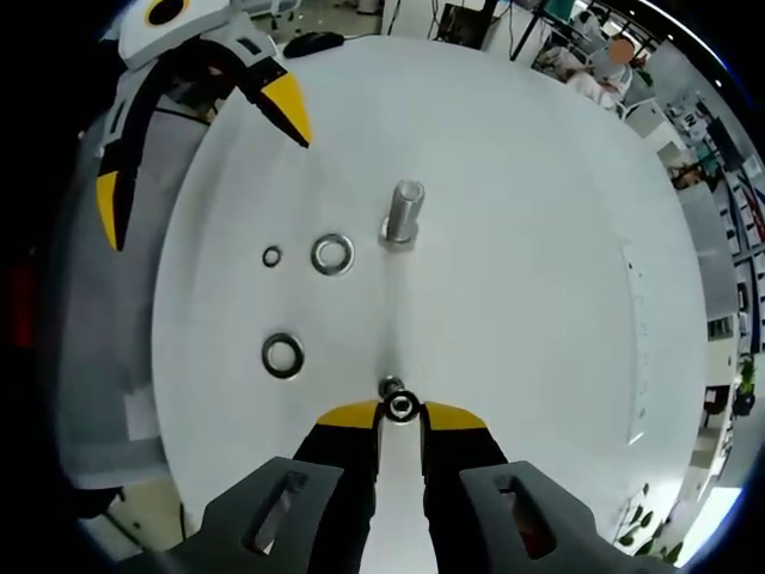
teleop here, will the small washer at column 332, row 238 fit between the pads at 67 mm open?
Yes.
What is the depth value of the small washer at column 332, row 238?
201 mm.
